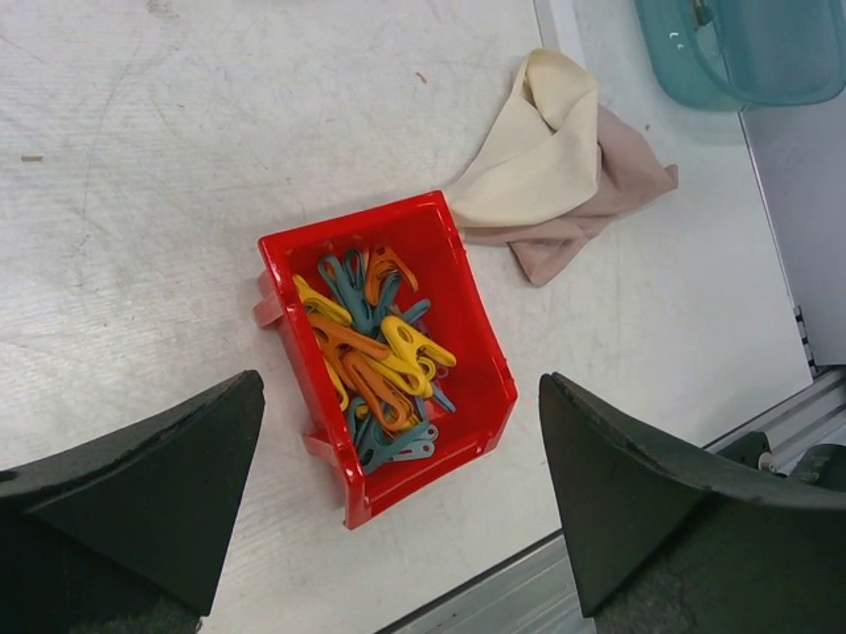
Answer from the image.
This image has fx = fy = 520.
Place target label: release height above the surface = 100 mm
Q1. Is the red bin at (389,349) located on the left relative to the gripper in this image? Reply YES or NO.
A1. YES

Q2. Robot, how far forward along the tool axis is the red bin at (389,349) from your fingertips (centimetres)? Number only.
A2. 12

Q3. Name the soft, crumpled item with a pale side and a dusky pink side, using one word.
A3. Cloth

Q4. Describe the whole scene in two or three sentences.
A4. A red plastic bin holding yellow, orange and blue-grey clips sits on a scuffed whitish surface. A crumpled cream and mauve cloth lies just beyond it, and part of a translucent teal container shows at the top right. Two dark gripper fingers reach in from the bottom of the view.

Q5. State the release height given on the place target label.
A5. 100 mm

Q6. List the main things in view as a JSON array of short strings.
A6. ["red plastic bin", "yellow clips", "orange clips", "blue-grey clips", "cream and mauve cloth", "translucent teal container", "whitish work surface", "dark gripper fingers"]

